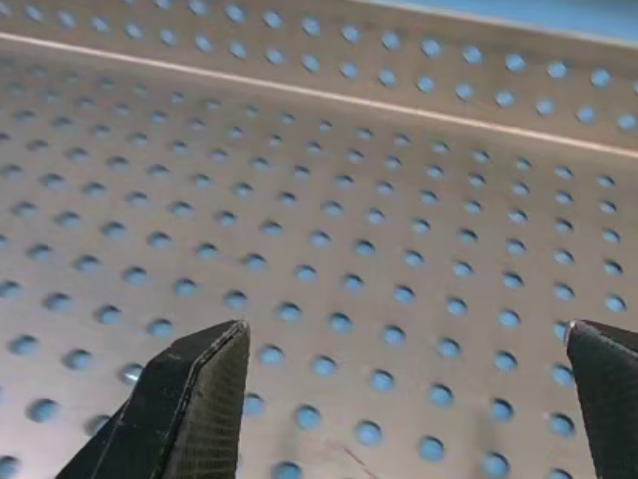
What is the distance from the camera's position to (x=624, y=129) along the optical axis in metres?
0.246

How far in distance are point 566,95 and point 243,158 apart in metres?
0.130

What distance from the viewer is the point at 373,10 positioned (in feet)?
0.766

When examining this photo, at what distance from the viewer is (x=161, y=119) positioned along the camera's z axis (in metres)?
0.251

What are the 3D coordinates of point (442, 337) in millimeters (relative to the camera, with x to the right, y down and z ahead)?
(38, 30, 186)

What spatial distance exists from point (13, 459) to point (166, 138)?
0.434ft

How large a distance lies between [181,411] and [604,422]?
6.1 cm

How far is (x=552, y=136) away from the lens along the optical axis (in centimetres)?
25.6

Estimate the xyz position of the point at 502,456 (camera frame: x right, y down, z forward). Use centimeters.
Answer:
(5.0, 5.9, 16.0)

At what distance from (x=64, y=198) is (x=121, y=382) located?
8.0cm

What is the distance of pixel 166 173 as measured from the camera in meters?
0.229

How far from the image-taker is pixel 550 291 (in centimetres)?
20.3

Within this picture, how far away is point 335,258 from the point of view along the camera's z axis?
205 mm

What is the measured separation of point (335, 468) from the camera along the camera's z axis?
155mm

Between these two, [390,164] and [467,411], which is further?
[390,164]

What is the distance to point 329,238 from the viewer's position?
0.211 metres

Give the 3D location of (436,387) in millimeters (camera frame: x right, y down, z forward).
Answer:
(34, 43, 174)

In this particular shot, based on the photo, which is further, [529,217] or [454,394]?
[529,217]

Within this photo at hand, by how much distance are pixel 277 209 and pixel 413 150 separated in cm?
6.4

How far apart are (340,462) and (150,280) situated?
0.274 feet

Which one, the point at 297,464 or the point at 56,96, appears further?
the point at 56,96
